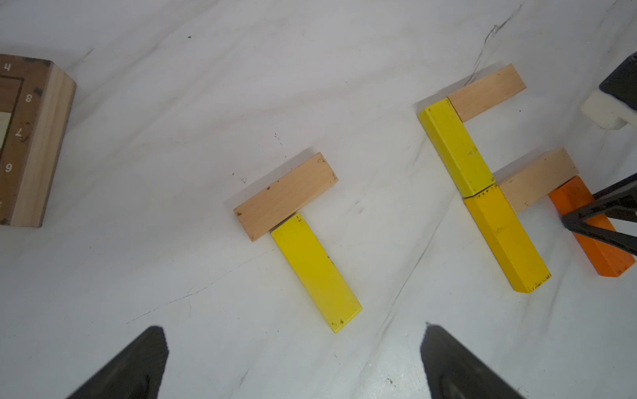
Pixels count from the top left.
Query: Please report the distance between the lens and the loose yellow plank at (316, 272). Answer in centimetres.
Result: 21.9 centimetres
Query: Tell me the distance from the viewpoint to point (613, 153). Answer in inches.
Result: 12.7 inches
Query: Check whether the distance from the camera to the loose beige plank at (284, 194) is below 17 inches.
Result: yes
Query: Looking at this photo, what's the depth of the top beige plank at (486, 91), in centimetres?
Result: 28.5 centimetres
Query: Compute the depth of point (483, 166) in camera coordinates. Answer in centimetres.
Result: 26.9 centimetres
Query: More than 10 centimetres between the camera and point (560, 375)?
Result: yes
